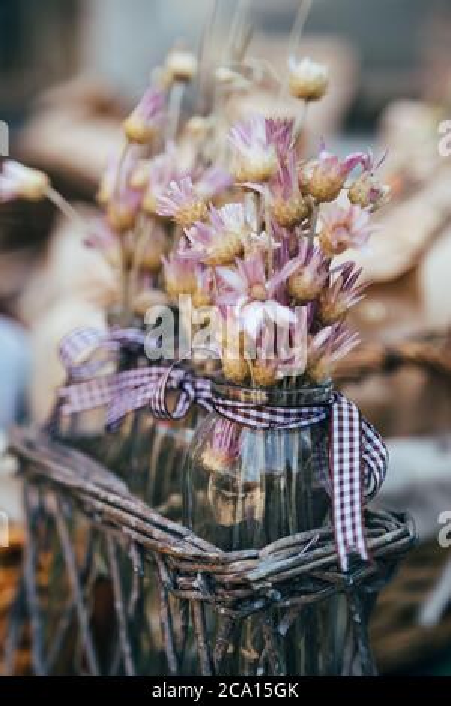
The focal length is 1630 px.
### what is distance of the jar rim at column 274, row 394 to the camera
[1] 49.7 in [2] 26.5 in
2

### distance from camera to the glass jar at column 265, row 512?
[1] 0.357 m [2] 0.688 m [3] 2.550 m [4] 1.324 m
2

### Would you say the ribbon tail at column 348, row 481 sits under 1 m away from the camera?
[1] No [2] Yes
2

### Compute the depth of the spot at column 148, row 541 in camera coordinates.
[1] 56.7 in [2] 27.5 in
2

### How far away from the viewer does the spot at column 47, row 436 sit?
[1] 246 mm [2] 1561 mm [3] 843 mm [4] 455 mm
3

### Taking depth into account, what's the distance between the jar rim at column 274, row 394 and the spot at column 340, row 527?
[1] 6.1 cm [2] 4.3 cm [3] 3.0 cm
1

